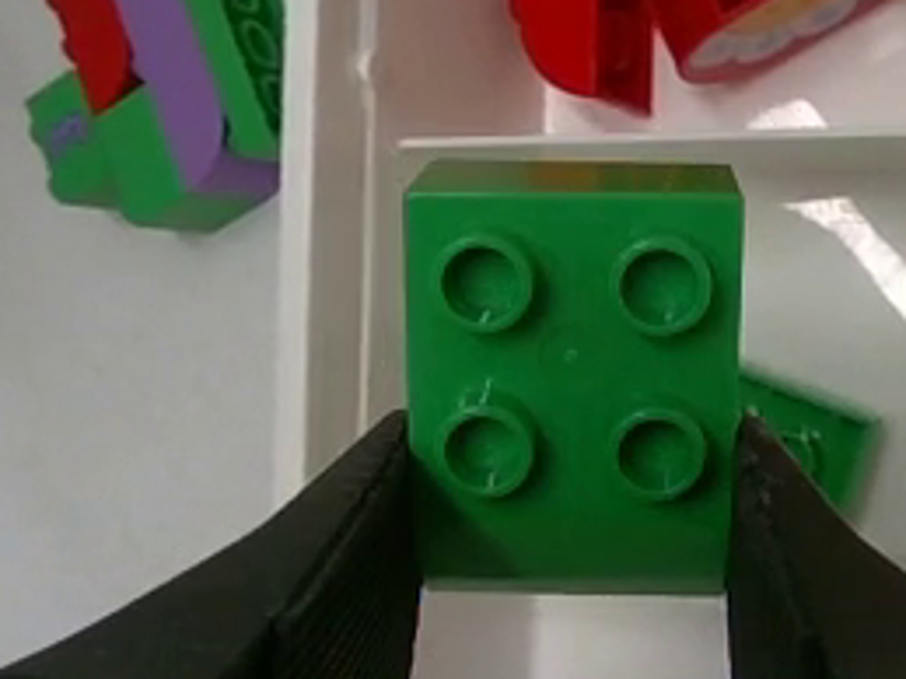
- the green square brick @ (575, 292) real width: 0.03 metres
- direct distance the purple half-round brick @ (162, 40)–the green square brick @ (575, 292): 0.26 metres
